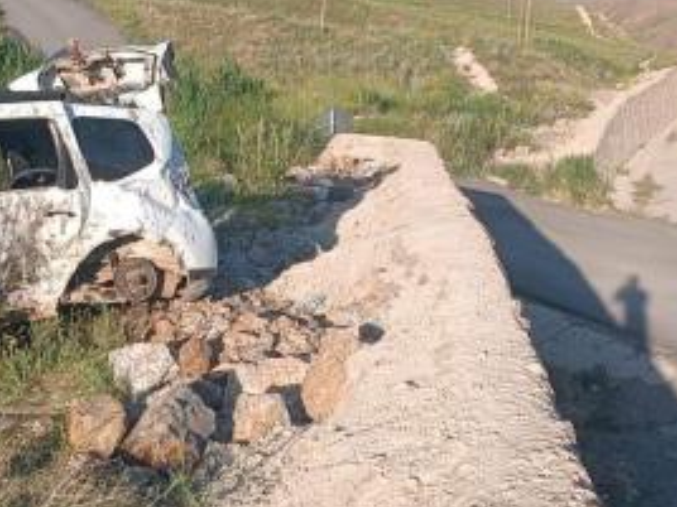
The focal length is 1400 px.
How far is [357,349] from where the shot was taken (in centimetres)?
918

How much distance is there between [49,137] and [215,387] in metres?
2.21

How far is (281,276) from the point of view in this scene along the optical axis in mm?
12937

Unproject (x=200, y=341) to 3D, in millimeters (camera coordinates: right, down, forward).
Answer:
(-924, 593, 9331)

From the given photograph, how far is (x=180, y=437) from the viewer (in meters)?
7.52

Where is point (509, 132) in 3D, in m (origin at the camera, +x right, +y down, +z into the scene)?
(3.86, -2.76, 32.62)

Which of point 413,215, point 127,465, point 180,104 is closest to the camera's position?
point 127,465

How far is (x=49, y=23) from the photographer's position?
1959 inches

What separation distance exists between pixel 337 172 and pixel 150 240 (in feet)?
31.8

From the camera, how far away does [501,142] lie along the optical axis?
31034 millimetres

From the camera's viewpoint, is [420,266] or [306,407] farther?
[420,266]

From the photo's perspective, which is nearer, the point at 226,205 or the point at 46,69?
the point at 46,69

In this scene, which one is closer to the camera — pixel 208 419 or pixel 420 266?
pixel 208 419

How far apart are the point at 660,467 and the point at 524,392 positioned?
2.44m

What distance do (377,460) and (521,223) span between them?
40.8ft

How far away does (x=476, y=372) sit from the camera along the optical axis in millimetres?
8032

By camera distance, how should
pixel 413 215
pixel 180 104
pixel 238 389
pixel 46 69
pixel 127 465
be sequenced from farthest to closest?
pixel 180 104 → pixel 413 215 → pixel 46 69 → pixel 238 389 → pixel 127 465

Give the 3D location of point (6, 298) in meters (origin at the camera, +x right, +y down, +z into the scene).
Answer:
(-2.19, 0.30, 9.09)

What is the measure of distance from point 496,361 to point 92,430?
2.38 m

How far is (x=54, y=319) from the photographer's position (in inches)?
372

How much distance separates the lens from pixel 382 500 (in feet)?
21.2

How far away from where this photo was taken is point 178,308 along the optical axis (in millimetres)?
10479

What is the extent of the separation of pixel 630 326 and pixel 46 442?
7475mm
